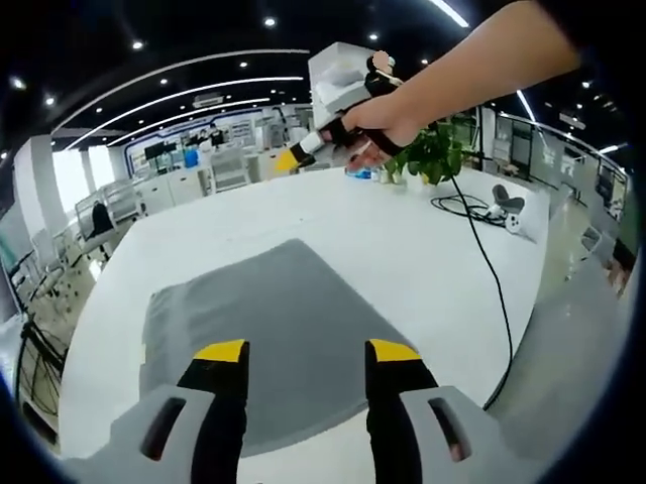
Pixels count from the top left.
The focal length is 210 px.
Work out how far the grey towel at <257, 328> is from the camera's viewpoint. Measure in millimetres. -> 292mm
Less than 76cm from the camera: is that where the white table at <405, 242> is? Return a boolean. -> True
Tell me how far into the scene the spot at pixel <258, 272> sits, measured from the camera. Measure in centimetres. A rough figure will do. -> 41cm
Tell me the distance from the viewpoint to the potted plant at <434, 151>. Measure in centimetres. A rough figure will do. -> 64cm
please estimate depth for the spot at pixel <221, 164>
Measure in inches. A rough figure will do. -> 92in
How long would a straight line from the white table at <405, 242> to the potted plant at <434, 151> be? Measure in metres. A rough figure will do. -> 0.43m
